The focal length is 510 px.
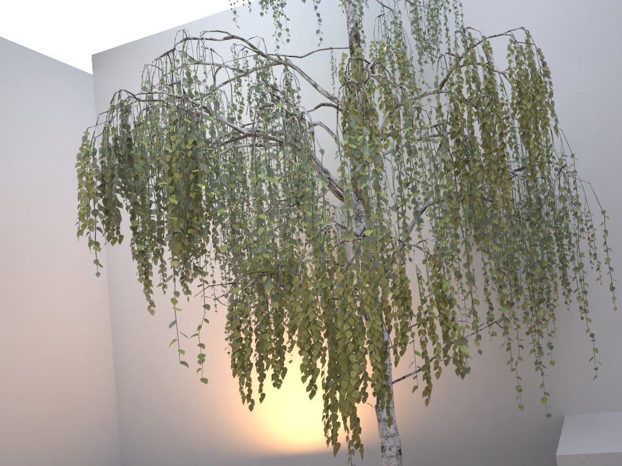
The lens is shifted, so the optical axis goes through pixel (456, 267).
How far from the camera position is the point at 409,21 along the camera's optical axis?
3.22m

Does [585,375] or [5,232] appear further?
[5,232]

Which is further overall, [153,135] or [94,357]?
[94,357]

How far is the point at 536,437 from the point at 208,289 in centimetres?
243

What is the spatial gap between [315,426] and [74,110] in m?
2.93

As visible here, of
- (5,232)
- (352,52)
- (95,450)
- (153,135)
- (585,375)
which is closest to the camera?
(153,135)

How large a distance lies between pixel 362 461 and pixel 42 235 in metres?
2.62

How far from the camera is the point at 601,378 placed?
2837 millimetres

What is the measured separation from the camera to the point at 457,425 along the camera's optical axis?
3048 millimetres

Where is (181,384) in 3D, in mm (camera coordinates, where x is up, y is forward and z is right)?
(-822, 3590, -1902)

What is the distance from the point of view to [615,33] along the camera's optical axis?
2876 mm

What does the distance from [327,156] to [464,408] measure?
184 cm

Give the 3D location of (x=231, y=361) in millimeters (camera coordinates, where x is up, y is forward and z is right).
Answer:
(-338, 1826, -791)

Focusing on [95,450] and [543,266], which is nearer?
[543,266]

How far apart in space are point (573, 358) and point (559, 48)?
1788mm

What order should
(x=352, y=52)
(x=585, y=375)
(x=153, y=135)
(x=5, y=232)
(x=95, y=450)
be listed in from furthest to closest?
(x=95, y=450) > (x=5, y=232) > (x=585, y=375) > (x=352, y=52) > (x=153, y=135)

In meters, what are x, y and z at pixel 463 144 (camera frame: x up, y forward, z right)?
(0.48, 1.96, 0.02)

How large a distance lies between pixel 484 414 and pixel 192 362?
2.10 metres

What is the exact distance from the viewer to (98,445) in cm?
357

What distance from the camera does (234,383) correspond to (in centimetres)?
347

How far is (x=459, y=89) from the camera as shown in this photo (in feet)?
6.13

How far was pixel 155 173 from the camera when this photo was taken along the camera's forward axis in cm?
198

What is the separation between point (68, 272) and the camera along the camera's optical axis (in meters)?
3.53
